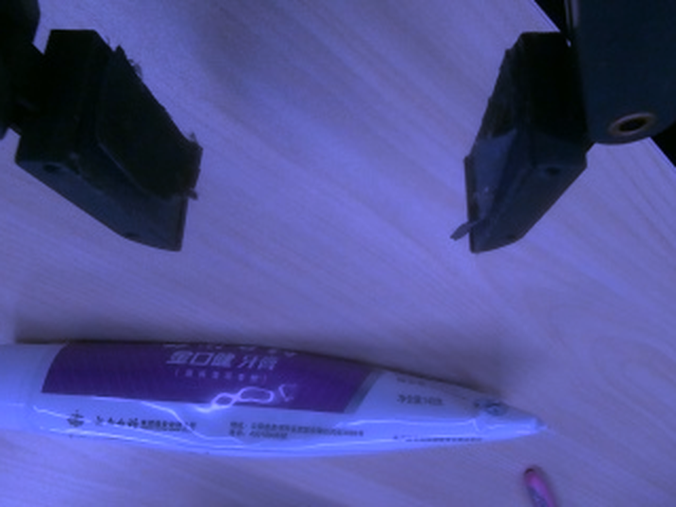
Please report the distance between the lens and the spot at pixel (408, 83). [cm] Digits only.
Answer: 12.9
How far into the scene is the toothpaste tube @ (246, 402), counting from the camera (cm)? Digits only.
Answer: 16.1
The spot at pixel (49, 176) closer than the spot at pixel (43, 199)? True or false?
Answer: True.
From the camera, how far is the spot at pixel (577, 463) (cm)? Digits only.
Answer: 23.2
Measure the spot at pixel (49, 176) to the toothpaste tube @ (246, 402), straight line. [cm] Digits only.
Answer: 11.2
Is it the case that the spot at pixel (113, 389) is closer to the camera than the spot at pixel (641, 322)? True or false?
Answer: True.
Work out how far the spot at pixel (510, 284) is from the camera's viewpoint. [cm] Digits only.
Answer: 16.7
